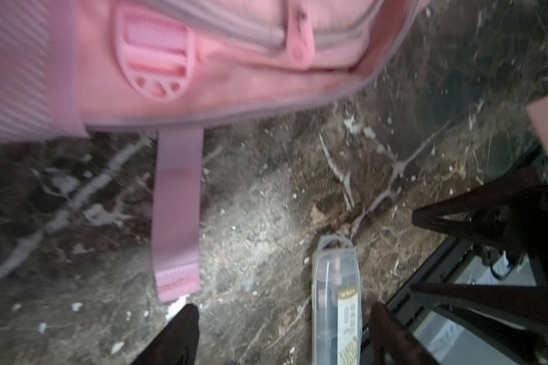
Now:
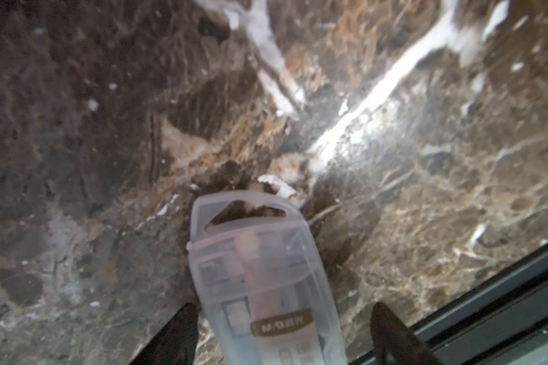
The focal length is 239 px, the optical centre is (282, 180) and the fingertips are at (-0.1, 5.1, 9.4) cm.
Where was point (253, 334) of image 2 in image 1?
[338, 298]
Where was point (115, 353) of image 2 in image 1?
[249, 331]
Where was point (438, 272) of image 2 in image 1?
[385, 281]
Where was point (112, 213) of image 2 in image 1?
[283, 241]
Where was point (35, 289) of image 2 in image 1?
[231, 281]
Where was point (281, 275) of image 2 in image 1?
[347, 270]
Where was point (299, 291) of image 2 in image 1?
[351, 279]
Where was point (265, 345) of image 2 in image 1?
[341, 304]
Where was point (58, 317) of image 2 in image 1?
[233, 302]
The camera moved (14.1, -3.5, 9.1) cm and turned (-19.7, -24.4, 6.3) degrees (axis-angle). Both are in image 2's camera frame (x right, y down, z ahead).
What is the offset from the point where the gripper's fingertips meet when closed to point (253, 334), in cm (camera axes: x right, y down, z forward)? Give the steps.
Match in image 1: (338, 298)
Lens distortion: small
With the camera's turn undone = (338, 298) rotated by (19.7, 24.4, -6.3) degrees = (463, 208)
Shift in x = 463 - 253 = 210 px
Pixels from centre = 463 - 282 = 181 px
Depth = (focal length * move right - pixels from centre * move ahead) / shift = (239 * 14.1 - 181 * 9.1) / 210 = (3369.9 - 1647.1) / 210 = 1722.8 / 210 = 8.2 cm
Right of the camera ≈ -1.0 cm
Down from the camera ≈ 5.0 cm
From the fingertips = (right, down, depth) - fingertips = (-1.0, 5.0, 8.2) - (-0.1, 5.1, 9.4) = (-0.9, -0.1, -1.2) cm
Between the fingers? yes
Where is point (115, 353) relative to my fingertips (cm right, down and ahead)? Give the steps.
Match in image 1: (249, 331)
Lens distortion: small
With the camera's turn undone = (249, 331) rotated by (19.7, 24.4, -6.3) degrees = (362, 234)
Shift in x = 362 - 115 = 247 px
Pixels from centre = 362 - 282 = 80 px
Depth = (focal length * move right - pixels from centre * move ahead) / shift = (239 * 14.1 - 80 * 9.1) / 247 = (3369.9 - 728) / 247 = 2641.9 / 247 = 10.7 cm
Right of the camera ≈ -7.5 cm
Down from the camera ≈ 7.3 cm
From the fingertips = (right, down, depth) - fingertips = (-7.5, 7.3, 10.7) - (-0.1, 5.1, 9.4) = (-7.4, 2.2, 1.3) cm
Between the fingers? no
